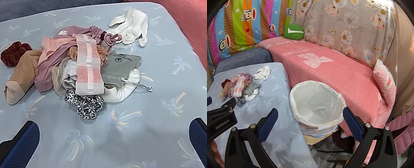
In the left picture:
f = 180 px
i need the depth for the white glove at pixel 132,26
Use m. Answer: 0.404
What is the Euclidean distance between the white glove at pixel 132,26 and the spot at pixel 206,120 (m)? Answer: 0.262
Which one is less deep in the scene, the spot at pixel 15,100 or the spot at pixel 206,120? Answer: spot at pixel 206,120
